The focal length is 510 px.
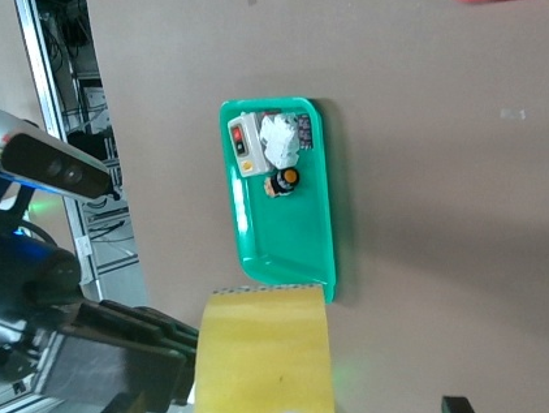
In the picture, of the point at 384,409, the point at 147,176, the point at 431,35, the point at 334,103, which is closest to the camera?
the point at 431,35

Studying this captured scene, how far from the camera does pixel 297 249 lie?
2.890ft

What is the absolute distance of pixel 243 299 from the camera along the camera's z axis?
0.689 ft

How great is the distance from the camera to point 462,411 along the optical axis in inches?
5.04

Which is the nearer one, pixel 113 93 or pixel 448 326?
pixel 448 326

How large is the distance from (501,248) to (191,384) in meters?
0.43

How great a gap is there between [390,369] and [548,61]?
504mm

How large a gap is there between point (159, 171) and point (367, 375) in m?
0.71

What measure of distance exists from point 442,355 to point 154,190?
86.8 centimetres

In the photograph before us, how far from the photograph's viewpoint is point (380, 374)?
792 mm

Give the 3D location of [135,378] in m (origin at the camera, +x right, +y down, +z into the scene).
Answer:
(-0.068, 0.086, 0.256)

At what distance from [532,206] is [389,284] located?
26.0cm

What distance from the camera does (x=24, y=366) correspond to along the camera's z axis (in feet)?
0.83

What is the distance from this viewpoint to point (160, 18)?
107.0cm

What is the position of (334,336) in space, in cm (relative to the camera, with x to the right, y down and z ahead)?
(10.6, 22.6, 86.3)

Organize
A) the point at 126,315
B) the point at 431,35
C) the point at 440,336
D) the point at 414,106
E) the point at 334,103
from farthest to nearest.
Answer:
the point at 334,103
the point at 440,336
the point at 414,106
the point at 431,35
the point at 126,315

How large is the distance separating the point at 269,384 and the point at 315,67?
0.63 m

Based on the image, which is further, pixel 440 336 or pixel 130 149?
pixel 130 149

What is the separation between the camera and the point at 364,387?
0.83 m

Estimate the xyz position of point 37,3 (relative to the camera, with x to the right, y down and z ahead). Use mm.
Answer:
(-890, -766, 2026)

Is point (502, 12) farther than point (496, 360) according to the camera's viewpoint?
No

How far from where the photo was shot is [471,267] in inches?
23.93

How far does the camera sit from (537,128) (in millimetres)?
501
